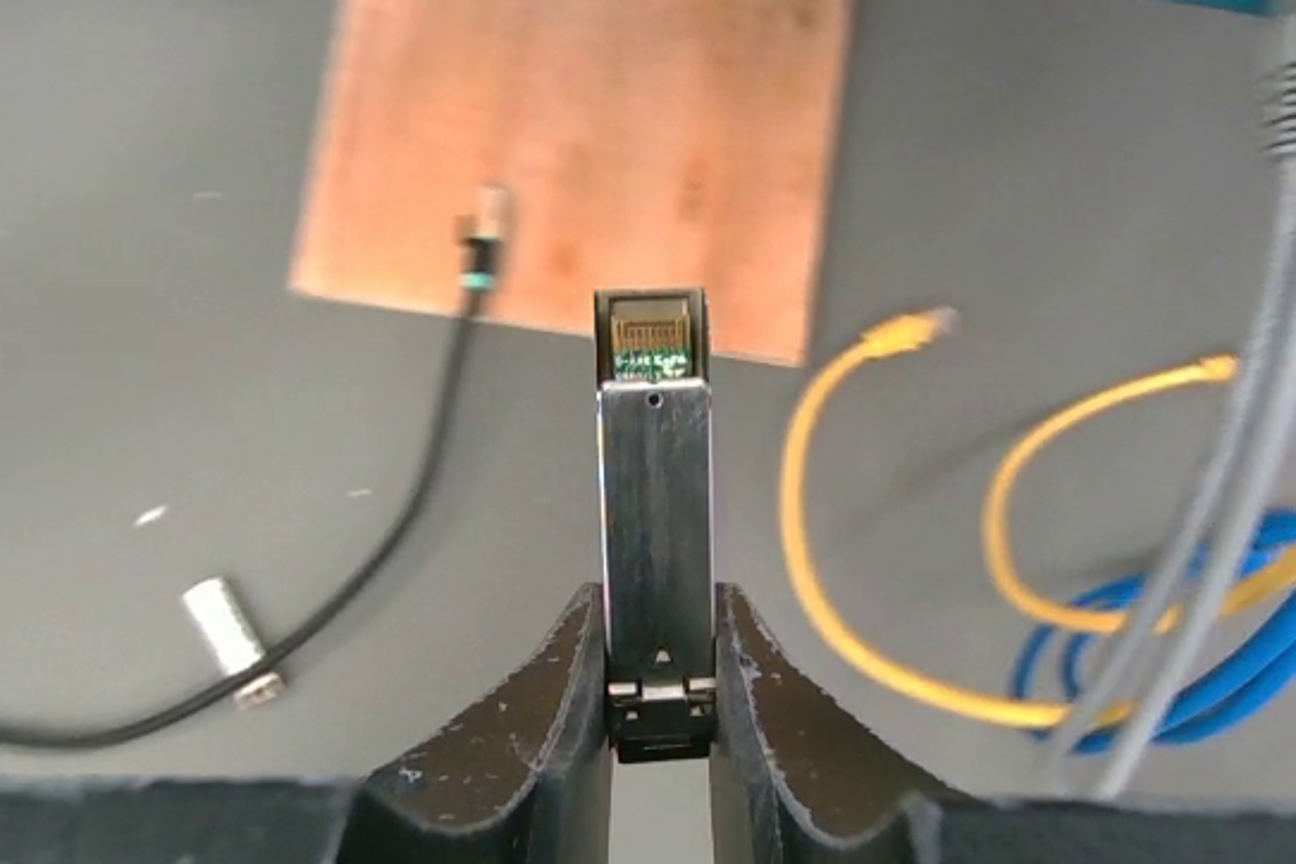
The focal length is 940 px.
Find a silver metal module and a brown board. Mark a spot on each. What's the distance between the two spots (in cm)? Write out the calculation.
Silver metal module: pixel (208, 600), depth: about 39.7 cm
Brown board: pixel (650, 103), depth: about 41.3 cm
Offset across the image: about 28.8 cm
Depth offset = 41.3 - 39.7 = 1.6 cm
Total distance = sqrt(offset across the image^2 + depth offset^2) = sqrt(28.8^2 + 1.6^2) = 28.8 cm
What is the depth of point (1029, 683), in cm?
41.6
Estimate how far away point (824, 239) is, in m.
0.42
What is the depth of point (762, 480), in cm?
41.5
